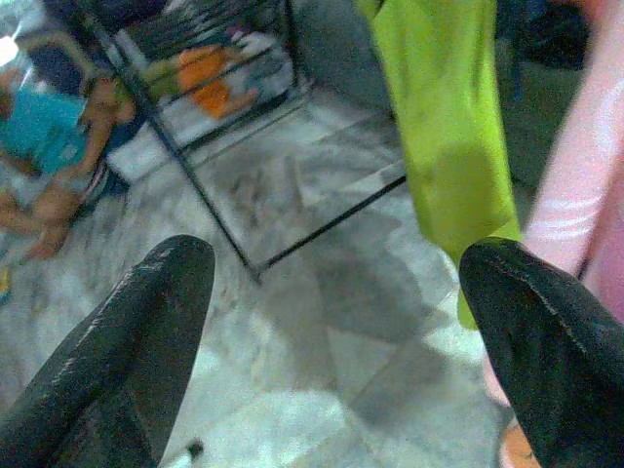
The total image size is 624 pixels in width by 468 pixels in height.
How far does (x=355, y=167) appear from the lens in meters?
1.165

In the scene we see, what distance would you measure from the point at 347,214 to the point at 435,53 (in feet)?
2.274

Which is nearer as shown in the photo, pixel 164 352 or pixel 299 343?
pixel 164 352

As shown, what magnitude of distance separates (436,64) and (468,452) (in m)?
0.596

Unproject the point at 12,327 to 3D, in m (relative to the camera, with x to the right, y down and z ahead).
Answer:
(-0.847, 0.268, 1.095)

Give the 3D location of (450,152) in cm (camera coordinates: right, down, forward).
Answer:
(13.3, -7.7, 37.8)

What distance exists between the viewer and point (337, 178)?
1149mm

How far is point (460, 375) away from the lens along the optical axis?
709 mm

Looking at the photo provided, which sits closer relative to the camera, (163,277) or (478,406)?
(163,277)

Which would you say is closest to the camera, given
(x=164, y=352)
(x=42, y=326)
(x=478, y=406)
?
(x=164, y=352)

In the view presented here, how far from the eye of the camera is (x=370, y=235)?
3.192ft

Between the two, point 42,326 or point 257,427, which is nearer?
point 257,427

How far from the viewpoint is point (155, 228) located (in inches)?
48.16

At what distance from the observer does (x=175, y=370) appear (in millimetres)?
75

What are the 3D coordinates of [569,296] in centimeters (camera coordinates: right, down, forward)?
(4.3, 1.1, 6.5)

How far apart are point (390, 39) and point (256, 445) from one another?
0.699 metres

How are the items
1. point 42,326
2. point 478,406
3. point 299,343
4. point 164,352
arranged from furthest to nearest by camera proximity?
point 42,326 → point 299,343 → point 478,406 → point 164,352

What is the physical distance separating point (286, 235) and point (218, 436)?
500 mm

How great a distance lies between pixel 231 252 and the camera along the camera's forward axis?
3.489 feet

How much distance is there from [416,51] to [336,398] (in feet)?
2.015

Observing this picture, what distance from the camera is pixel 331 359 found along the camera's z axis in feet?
2.601

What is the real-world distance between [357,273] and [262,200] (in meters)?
0.413

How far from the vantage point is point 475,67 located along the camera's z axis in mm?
318
